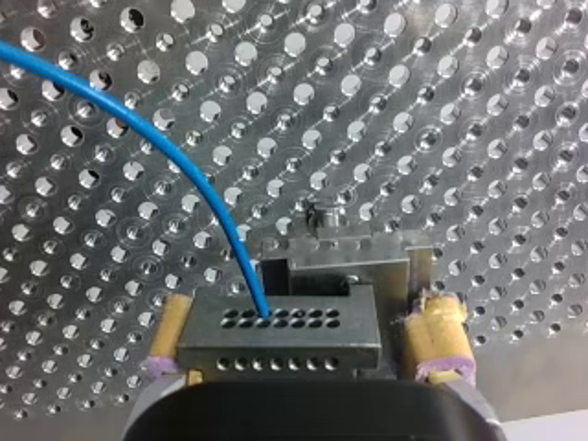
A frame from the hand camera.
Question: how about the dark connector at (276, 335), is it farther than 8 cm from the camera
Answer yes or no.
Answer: yes

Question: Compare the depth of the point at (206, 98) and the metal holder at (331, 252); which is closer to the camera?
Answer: the metal holder at (331, 252)

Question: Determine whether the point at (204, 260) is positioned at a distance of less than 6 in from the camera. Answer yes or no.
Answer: no

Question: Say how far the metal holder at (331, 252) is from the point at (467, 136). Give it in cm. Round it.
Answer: 14 cm

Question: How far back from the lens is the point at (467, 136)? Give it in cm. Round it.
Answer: 24 cm

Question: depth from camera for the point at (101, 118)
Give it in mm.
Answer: 235 mm

